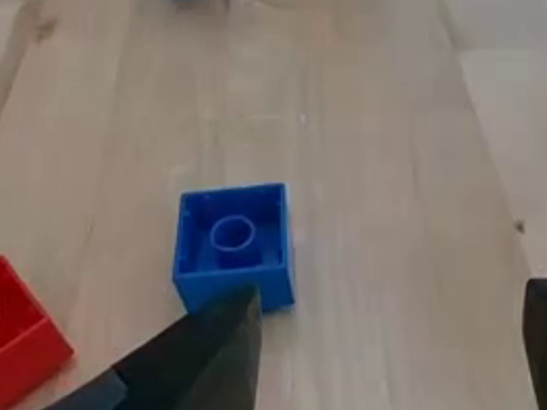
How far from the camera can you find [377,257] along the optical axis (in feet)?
0.685

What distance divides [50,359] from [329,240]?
0.290ft

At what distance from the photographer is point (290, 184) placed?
0.235 meters

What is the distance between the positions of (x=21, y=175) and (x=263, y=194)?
0.107m

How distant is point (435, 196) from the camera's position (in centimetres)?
22.1

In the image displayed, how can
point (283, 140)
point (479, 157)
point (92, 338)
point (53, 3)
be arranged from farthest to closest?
point (53, 3) > point (283, 140) > point (479, 157) > point (92, 338)

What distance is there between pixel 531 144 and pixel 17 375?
0.177 m

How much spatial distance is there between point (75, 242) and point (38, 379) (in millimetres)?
53

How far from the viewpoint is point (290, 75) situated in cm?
27.5

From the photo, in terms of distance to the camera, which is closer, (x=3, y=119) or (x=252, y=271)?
(x=252, y=271)

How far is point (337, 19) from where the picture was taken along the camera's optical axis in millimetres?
296

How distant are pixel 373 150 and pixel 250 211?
59 mm

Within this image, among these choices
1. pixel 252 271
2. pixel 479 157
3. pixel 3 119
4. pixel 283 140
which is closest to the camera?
pixel 252 271

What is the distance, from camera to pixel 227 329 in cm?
8.6

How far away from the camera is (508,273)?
0.197m

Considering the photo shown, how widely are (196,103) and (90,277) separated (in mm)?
86

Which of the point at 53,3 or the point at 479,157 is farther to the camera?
the point at 53,3

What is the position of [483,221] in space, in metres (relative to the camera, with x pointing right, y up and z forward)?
(0.067, -0.005, 0.211)

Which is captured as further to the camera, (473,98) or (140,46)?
(140,46)

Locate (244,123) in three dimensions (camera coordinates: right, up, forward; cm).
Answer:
(-1.1, 3.1, 26.0)

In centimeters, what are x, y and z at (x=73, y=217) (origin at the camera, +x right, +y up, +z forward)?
(-6.9, -0.4, 24.1)

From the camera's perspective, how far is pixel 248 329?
9.3 cm

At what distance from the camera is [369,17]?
0.965 ft
